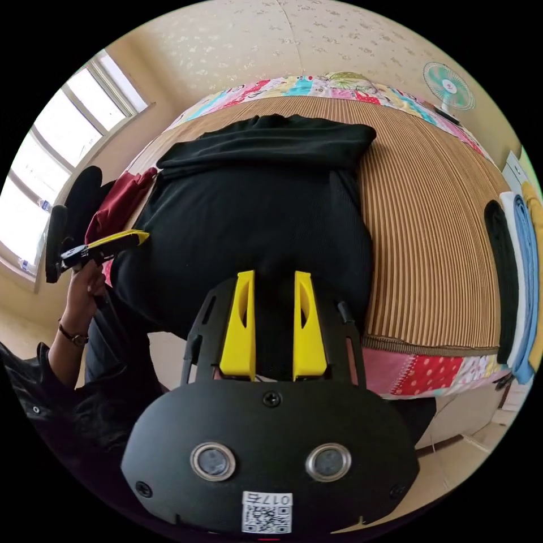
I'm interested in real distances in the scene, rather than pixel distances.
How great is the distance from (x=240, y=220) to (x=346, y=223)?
5.16 inches

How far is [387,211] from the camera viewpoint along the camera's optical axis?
0.172 metres

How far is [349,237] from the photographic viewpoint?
0.161m

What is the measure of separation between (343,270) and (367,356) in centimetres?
9.9

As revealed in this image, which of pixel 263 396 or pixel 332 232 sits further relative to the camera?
pixel 332 232

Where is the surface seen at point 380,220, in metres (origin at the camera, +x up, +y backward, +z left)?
(0.075, -0.172, -0.144)

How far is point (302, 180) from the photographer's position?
0.652ft

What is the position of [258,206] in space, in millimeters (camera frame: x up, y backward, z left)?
(93, -197, 17)

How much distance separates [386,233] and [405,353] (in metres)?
0.146

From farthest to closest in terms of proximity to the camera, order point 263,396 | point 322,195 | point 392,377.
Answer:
point 322,195
point 392,377
point 263,396

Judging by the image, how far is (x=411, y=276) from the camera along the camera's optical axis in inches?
5.74

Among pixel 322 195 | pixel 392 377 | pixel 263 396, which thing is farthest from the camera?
pixel 322 195

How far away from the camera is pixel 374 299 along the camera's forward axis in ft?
0.499

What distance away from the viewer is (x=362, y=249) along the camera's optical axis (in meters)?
0.153

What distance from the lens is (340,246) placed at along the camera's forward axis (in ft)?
0.539

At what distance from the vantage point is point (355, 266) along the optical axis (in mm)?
153

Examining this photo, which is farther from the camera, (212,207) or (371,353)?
(212,207)

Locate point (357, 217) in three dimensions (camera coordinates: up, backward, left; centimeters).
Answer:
(6.9, -16.2, -10.1)

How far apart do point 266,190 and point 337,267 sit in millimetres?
142

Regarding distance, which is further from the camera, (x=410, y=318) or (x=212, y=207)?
(x=212, y=207)

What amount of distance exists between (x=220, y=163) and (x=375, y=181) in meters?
0.266

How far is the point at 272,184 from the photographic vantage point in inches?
8.09

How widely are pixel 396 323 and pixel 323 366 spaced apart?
14.0 cm
